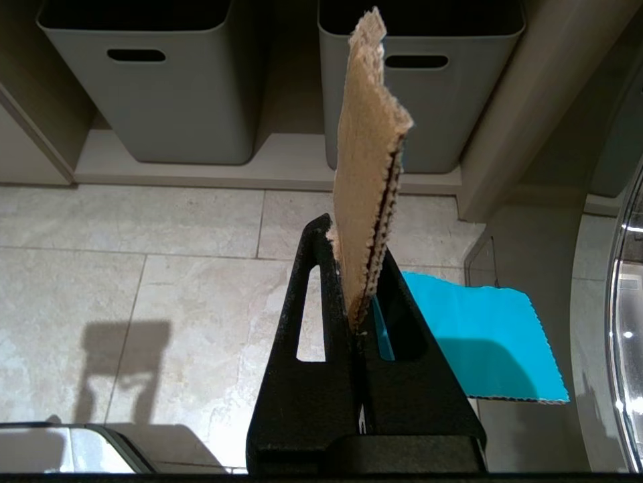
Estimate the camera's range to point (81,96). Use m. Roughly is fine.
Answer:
0.80
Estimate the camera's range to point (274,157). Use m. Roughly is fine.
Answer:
0.81
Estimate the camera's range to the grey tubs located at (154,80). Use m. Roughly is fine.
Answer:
0.61
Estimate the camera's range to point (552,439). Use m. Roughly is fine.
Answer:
0.42
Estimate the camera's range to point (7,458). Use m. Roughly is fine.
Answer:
0.40
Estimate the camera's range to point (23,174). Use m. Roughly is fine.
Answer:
0.78
